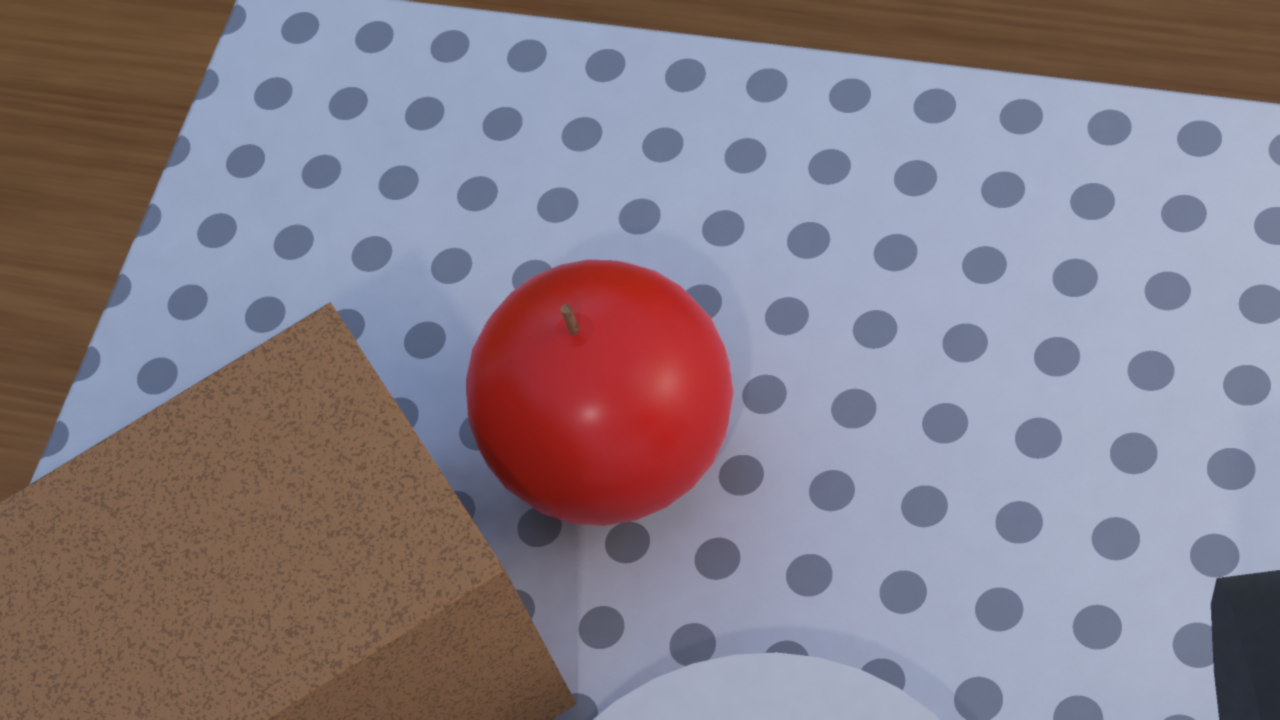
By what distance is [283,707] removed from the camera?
545mm

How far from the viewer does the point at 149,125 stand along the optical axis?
5.860 ft

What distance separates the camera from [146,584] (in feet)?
1.858

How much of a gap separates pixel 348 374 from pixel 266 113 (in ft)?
0.552

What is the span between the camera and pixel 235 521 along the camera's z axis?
0.570 meters

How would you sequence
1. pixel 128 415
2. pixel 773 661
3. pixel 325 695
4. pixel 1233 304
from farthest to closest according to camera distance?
1. pixel 128 415
2. pixel 1233 304
3. pixel 773 661
4. pixel 325 695

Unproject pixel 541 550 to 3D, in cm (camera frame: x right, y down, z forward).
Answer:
(-2.5, 4.9, 64.3)

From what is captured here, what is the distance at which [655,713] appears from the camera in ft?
1.931

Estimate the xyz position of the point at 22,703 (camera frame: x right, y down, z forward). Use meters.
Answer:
(-0.136, 0.076, 0.557)

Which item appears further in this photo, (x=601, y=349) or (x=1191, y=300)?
(x=1191, y=300)

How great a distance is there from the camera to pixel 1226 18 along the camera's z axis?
5.462 feet

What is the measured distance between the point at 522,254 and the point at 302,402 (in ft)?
0.400

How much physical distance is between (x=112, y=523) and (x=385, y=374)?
0.119m

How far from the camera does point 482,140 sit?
0.711m

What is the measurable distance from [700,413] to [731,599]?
0.170ft

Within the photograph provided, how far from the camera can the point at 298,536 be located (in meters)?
0.565

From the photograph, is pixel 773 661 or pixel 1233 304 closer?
pixel 773 661

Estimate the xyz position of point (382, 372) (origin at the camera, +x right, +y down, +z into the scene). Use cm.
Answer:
(-6.9, 0.3, 67.8)

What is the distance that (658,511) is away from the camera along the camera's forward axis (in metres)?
0.642

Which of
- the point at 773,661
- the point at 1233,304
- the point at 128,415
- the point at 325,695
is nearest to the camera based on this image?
the point at 325,695

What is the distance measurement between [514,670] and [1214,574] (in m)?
0.170

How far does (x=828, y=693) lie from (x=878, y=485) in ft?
0.231
